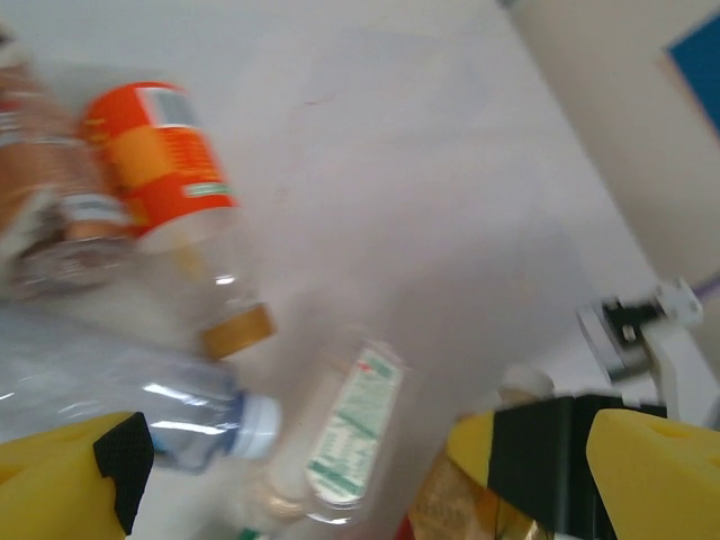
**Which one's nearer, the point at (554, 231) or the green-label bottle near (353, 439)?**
The green-label bottle near (353, 439)

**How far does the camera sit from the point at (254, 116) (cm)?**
34 centimeters

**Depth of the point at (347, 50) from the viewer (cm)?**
43 centimeters

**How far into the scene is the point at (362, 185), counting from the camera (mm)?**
374 millimeters

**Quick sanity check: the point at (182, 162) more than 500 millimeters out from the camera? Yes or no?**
No

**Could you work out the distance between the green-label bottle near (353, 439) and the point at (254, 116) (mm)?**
248 millimeters

